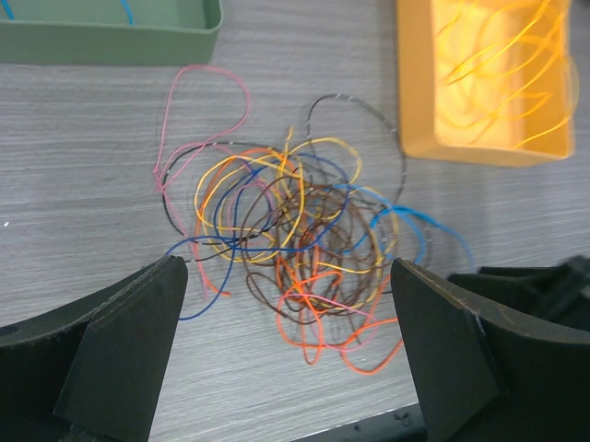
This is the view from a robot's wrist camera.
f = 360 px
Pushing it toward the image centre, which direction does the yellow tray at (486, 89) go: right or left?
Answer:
left
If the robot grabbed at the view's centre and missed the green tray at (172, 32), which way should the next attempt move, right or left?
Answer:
left
